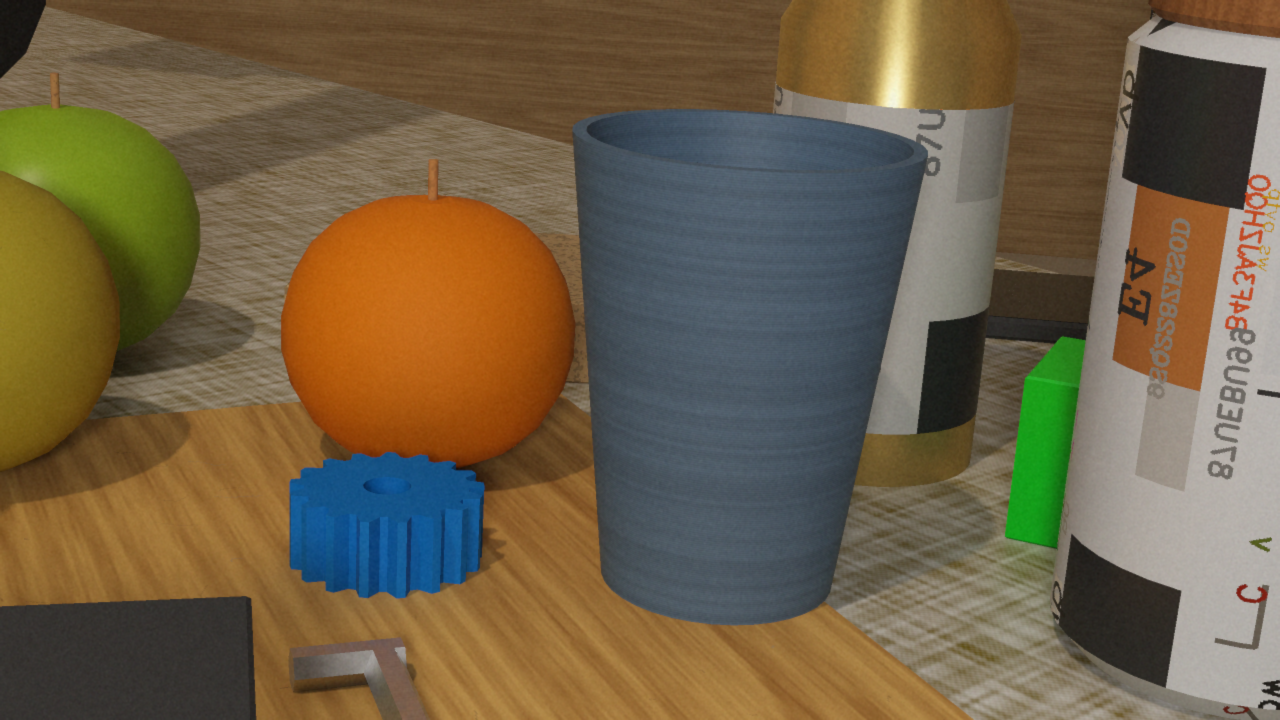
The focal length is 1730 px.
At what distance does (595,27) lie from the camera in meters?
3.557

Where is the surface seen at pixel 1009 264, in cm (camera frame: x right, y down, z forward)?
(15.5, -4.0, 72.8)

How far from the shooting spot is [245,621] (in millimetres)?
248

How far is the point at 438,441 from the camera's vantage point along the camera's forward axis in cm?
42.6

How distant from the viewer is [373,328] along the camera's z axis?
0.414 metres

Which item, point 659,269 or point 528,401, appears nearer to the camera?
point 659,269

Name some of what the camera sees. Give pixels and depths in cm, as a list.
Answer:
- gear [385,524]: 37.4 cm

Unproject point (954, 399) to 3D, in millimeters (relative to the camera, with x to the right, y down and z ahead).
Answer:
(85, 11, 467)

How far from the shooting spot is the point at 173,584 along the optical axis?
377 millimetres

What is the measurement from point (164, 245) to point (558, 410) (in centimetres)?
12.5

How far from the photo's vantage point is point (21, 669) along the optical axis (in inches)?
9.09

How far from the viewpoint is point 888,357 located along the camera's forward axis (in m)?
0.455

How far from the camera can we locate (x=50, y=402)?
40.8 cm

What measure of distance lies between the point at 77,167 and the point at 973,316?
0.254 metres

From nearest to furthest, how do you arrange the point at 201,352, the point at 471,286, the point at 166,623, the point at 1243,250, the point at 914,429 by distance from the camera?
the point at 166,623 < the point at 1243,250 < the point at 471,286 < the point at 914,429 < the point at 201,352

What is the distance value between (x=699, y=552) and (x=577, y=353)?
175mm

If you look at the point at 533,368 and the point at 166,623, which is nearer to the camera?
the point at 166,623

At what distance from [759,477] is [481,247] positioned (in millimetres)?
104
